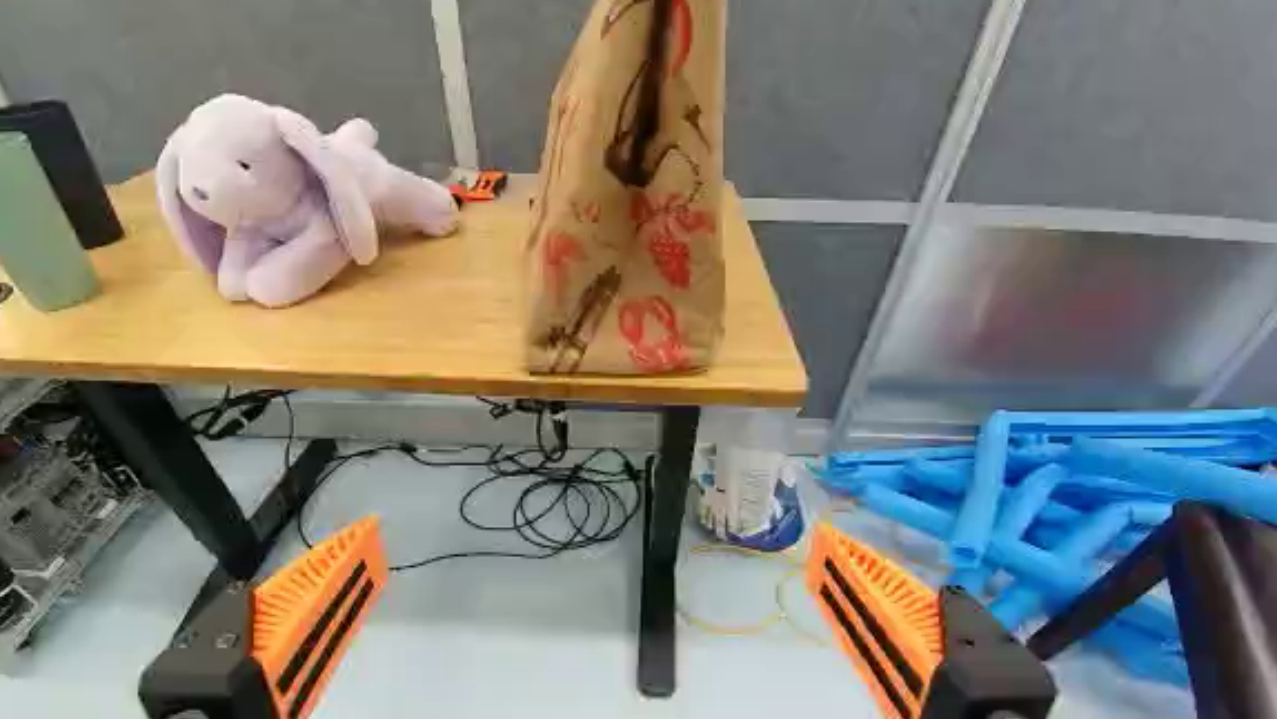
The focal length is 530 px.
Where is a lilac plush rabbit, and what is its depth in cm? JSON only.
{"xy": [274, 197], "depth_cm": 53.7}
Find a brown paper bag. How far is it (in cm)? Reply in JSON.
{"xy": [628, 254], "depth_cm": 44.0}
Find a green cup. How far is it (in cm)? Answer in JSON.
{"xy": [12, 214], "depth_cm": 51.4}
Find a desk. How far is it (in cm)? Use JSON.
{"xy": [430, 321], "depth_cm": 57.2}
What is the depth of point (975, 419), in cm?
135.0
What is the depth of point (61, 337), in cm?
53.4
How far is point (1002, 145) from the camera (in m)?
0.946
